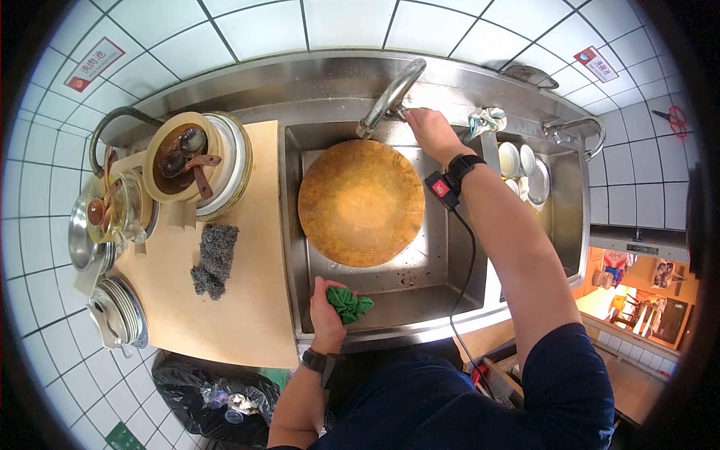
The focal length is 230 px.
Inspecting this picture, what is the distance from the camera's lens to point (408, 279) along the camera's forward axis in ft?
2.476

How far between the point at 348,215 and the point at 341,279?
23.8 centimetres

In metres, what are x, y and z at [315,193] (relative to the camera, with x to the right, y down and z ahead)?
(-0.107, -0.075, 0.633)

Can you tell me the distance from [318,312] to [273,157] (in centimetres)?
32.7

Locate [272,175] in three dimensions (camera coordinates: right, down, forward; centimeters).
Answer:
(-17.0, -9.6, 45.9)

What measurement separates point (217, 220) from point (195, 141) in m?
0.179

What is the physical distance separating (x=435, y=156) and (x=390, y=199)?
27.7cm

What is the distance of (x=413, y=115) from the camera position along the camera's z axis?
397mm

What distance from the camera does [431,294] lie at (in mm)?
750

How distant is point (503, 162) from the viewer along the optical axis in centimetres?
60.6

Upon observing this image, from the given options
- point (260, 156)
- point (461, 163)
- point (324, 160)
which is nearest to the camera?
point (461, 163)

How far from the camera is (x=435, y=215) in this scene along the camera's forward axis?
772 mm

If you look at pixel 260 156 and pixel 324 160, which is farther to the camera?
pixel 324 160

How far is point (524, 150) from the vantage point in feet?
2.058

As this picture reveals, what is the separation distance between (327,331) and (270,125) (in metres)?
0.436

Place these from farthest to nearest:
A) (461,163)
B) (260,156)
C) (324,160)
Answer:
(324,160)
(260,156)
(461,163)

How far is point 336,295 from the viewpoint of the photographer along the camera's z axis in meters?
0.407

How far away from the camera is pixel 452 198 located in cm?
35.6

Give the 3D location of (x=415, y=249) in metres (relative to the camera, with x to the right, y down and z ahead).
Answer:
(0.213, 0.099, 0.771)

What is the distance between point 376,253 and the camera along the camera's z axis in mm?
652

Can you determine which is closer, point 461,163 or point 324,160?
point 461,163

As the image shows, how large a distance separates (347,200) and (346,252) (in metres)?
0.146
